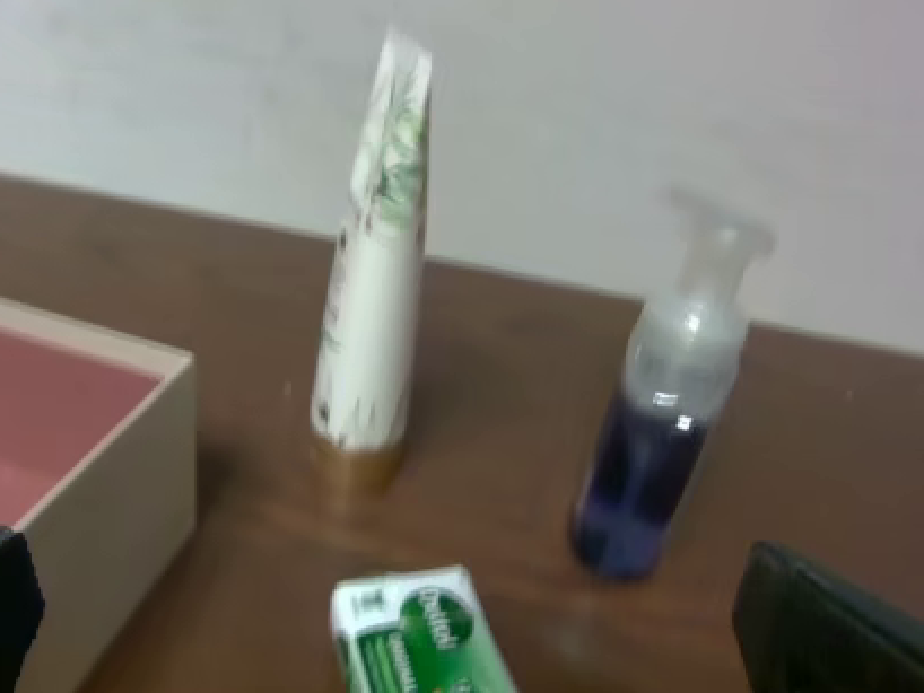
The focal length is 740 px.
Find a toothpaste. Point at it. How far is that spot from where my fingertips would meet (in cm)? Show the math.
Where the fingertips would meet: pixel (373, 597), depth ≈ 9.5 cm
Toothpaste: pixel (430, 682), depth ≈ 24.4 cm
Ahead = object depth - fingertip depth = 24.4 - 9.5 = 14.9 cm
Right of the fingertips ≈ 1.9 cm
Down from the fingertips ≈ 8.4 cm
Straight-line distance = √(ahead² + right² + down²) = √(14.9² + 1.9² + 8.4²) = 17.2 cm
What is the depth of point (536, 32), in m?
0.52
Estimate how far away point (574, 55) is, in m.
0.52
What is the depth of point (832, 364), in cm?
54.5
